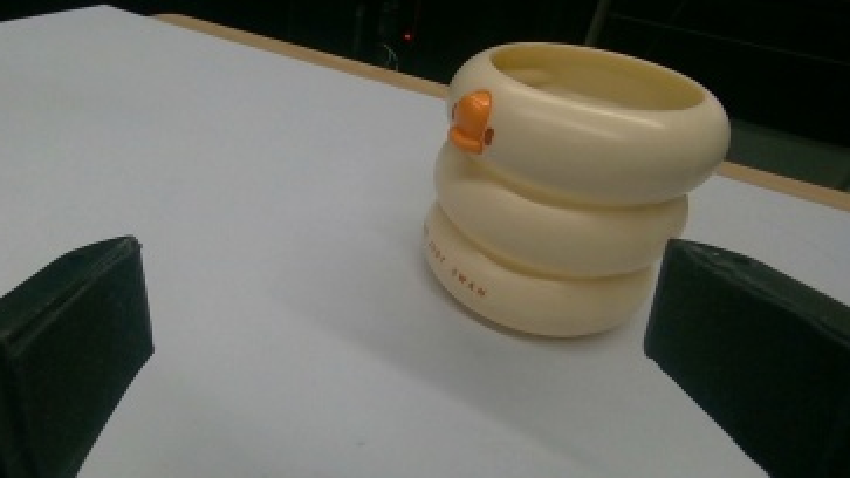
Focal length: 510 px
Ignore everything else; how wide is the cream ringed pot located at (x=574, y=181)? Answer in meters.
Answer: 0.095 meters.
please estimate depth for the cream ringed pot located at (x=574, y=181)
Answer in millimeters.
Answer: 169 millimeters.
